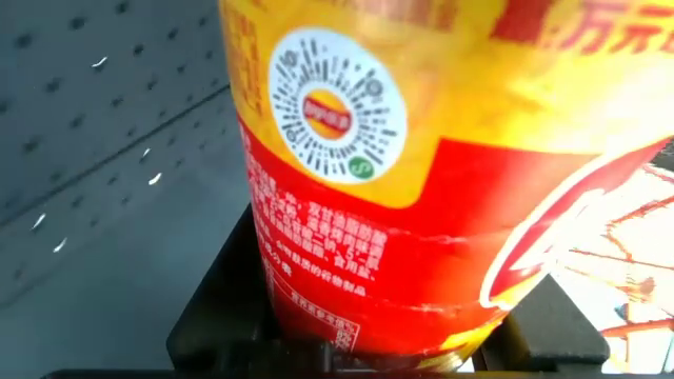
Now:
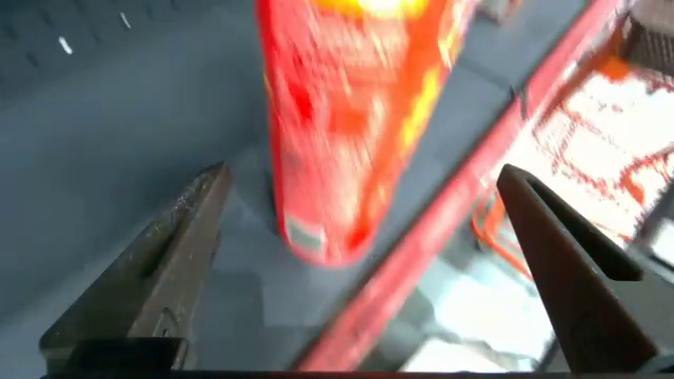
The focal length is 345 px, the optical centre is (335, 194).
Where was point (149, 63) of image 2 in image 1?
[124, 281]
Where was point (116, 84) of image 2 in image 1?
[82, 326]
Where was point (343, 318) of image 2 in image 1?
out of view
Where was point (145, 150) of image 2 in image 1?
out of view
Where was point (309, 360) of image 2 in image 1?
out of view
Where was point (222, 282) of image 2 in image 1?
out of view
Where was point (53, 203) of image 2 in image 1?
out of view
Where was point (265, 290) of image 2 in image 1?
out of view
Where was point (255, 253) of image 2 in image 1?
out of view
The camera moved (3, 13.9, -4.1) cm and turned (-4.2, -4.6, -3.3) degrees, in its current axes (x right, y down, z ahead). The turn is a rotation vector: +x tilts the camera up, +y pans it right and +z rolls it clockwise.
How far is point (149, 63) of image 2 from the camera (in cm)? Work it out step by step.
Match in image 1: (124, 281)
Lens distortion: small
Corrected for the turn = (124, 281) rotated by (4.2, 4.6, 3.3) degrees = (159, 241)
Disparity in y = 241 - 63 = 178 px
Pixels from centre = 241 - 194 = 47 px
Depth = (focal length · move down - pixels from centre · move ahead) / disparity = (345 · 13.9 - 47 · (-4.1)) / 178 = (4795.5 - (-192.7)) / 178 = 4988.2 / 178 = 28.0 cm
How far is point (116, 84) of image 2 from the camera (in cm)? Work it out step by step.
Match in image 1: (82, 326)
Lens distortion: small
Corrected for the turn = (82, 326) rotated by (4.2, 4.6, 3.3) degrees = (122, 279)
Disparity in y = 279 - 84 = 195 px
Pixels from centre = 279 - 194 = 85 px
Depth = (focal length · move down - pixels from centre · move ahead) / disparity = (345 · 13.9 - 85 · (-4.1)) / 195 = (4795.5 - (-348.5)) / 195 = 5144 / 195 = 26.4 cm
